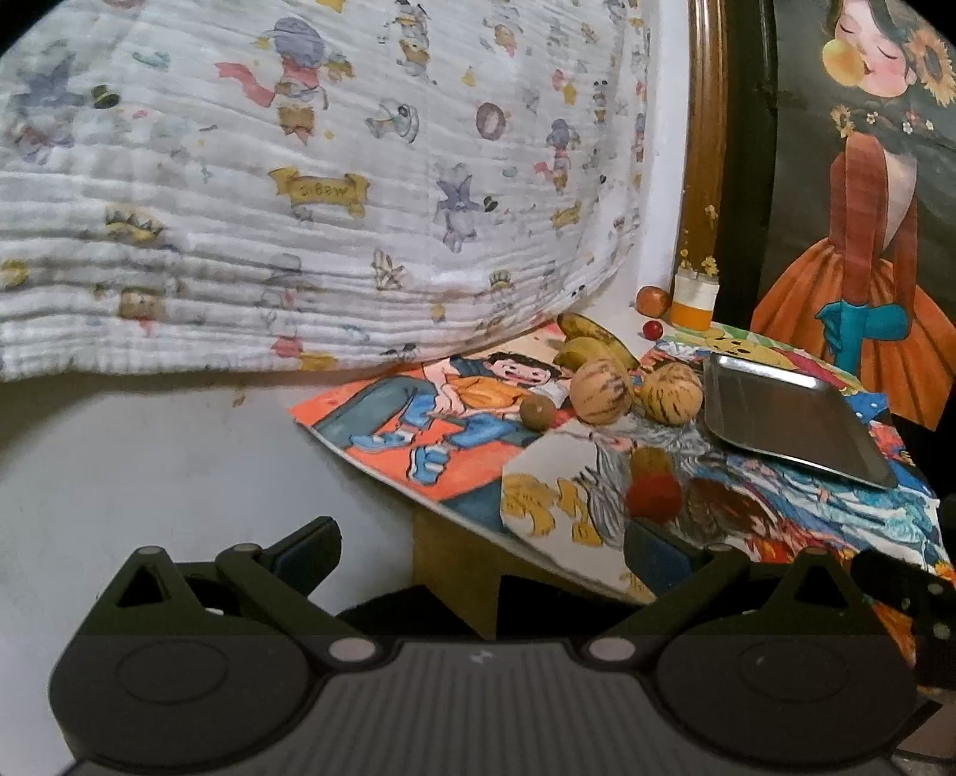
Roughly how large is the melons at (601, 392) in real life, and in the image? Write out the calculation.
Actual size ≈ 4.9 cm
Endpoints: (577, 417), (621, 373)
Apparent size = √((621 − 577)² + (417 − 373)²) = 62 px
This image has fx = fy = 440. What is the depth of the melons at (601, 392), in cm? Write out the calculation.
Depth = focal length × actual size / apparent size = 440 × 4.9 / 62 = 34.8 cm
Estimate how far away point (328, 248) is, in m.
0.267
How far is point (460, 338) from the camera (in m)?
0.404
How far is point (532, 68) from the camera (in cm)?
33.4
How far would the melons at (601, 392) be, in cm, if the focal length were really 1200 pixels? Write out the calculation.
Depth = focal length × actual size / apparent size = 1200 × 4.9 / 62 = 94.8 cm
